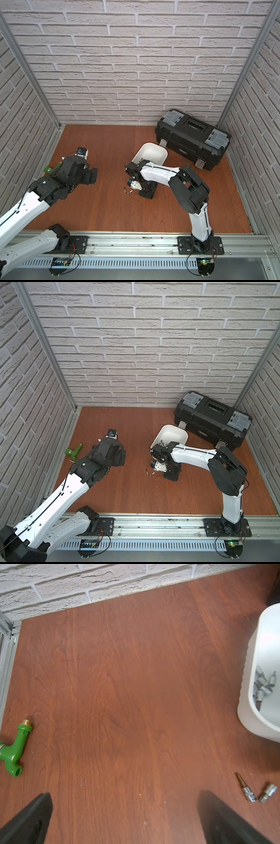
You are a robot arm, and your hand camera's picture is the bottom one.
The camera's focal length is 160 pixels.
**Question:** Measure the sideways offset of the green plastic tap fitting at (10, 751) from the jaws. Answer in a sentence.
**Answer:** I need to move sideways to line up with the green plastic tap fitting at (10, 751), and the move is 23.6 centimetres left.

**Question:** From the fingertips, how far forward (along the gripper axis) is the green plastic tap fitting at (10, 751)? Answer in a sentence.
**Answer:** Only counting the approach direction, the green plastic tap fitting at (10, 751) is forward of the fingertip plane by 18.4 centimetres.

